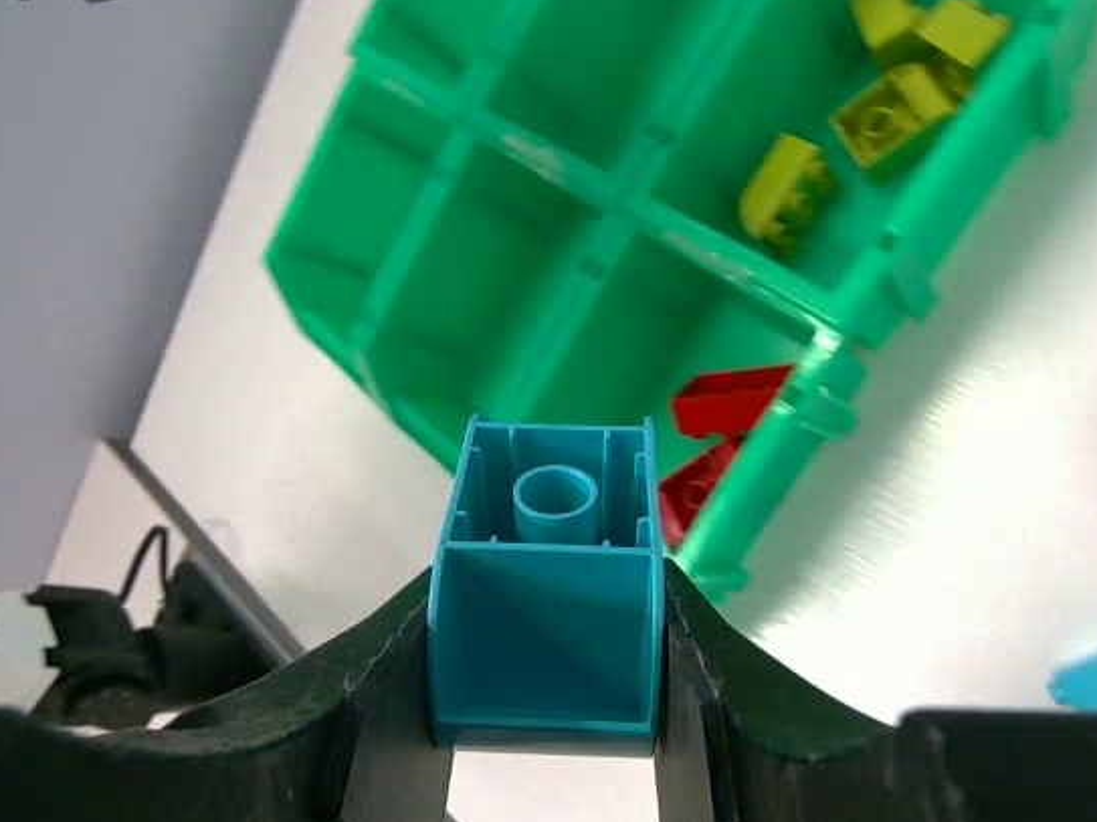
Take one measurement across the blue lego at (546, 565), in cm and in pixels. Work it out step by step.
Real size ≈ 5.7 cm
Opposite edges: (541, 745), (551, 426)
Size in the image = sqrt((551 - 541)^2 + (745 - 426)^2) = 319 px
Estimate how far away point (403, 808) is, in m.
0.10
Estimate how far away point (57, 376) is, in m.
0.70
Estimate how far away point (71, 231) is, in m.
0.66
